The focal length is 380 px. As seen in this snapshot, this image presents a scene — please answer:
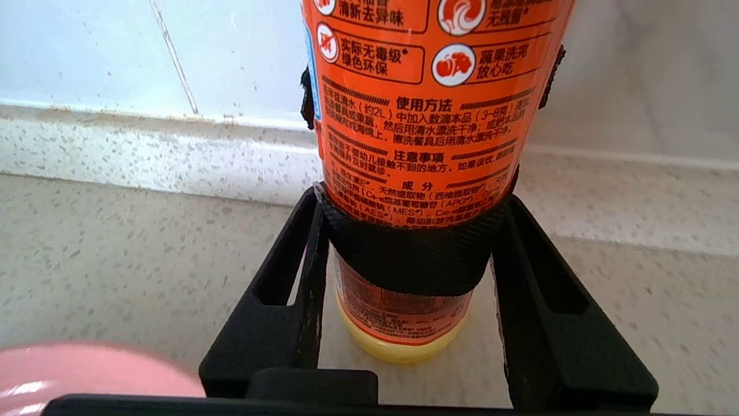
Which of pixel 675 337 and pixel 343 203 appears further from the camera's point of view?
pixel 675 337

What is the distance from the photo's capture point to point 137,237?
18.9 centimetres

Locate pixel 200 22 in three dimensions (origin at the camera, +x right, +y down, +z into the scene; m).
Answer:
(-0.077, -0.086, 0.168)

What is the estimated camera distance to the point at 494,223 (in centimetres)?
10.5

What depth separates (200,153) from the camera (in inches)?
8.02

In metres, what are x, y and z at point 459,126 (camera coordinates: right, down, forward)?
(0.018, -0.018, 0.077)

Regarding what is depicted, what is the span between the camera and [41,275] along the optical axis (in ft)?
0.569

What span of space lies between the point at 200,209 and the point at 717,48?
0.241 m

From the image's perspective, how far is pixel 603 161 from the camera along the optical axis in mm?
176

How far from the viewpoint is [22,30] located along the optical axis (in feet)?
0.607

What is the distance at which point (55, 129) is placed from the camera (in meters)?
0.213

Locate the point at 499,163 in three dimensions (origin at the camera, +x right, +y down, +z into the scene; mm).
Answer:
(30, -12, 88)

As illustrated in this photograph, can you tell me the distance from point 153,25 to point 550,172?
0.661 ft

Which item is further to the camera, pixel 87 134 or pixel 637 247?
pixel 87 134

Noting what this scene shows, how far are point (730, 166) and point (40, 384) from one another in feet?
0.942

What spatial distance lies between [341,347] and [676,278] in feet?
0.491

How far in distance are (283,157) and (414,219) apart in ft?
0.394

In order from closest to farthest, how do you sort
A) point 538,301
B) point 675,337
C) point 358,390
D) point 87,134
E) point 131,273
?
point 358,390
point 538,301
point 675,337
point 131,273
point 87,134

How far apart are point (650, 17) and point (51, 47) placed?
272 millimetres

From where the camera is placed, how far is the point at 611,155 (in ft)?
0.571

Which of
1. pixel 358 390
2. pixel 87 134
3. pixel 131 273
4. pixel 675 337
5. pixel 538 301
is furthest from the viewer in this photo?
pixel 87 134

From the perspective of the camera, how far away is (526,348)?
0.087 meters

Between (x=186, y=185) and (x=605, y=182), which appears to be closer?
(x=605, y=182)
